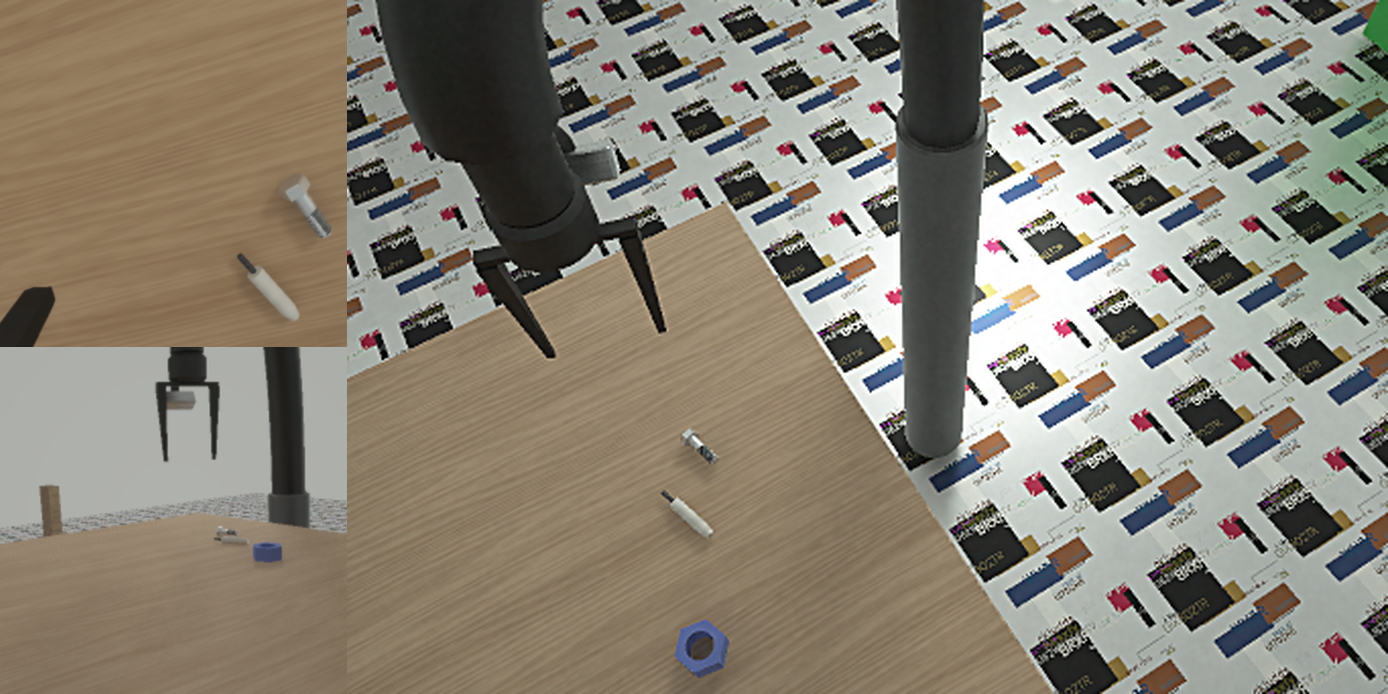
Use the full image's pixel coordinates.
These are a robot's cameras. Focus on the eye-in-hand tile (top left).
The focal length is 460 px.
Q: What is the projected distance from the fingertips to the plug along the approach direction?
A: ~0.107m
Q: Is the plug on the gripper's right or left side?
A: right
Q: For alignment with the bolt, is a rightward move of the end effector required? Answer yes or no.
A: yes
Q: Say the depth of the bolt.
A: ~0.217m
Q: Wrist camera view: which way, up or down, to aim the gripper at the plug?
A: down
